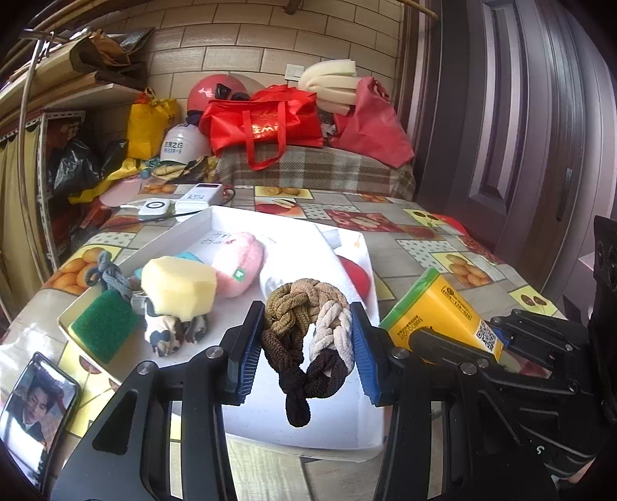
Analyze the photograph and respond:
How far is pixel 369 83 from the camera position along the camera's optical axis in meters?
0.66

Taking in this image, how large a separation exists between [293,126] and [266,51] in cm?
55.9

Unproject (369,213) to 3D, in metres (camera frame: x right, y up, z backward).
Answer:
(0.165, 0.099, -0.592)

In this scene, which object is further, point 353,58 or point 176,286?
point 353,58

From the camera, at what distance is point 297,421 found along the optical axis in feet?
0.26

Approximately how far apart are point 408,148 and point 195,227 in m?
0.77

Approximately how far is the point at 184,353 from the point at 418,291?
179mm

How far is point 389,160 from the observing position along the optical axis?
0.77 metres

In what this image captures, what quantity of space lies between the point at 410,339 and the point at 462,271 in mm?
342

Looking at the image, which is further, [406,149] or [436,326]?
[406,149]

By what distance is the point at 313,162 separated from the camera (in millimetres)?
775

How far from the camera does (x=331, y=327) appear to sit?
106 millimetres

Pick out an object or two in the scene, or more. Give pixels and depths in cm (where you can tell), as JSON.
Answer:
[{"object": "yellow sponge", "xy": [179, 287], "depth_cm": 14.8}, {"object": "dark door", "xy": [521, 116]}, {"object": "phone", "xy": [37, 401]}, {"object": "patterned scrunchie", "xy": [174, 332], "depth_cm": 15.9}, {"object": "white tray", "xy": [193, 227], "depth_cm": 32.3}]

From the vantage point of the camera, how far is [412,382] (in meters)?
0.06

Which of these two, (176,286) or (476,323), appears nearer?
(476,323)

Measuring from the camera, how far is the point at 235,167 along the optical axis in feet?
2.41

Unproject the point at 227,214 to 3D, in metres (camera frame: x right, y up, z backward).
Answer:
(-0.125, 0.060, -0.366)

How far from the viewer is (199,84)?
0.67 meters
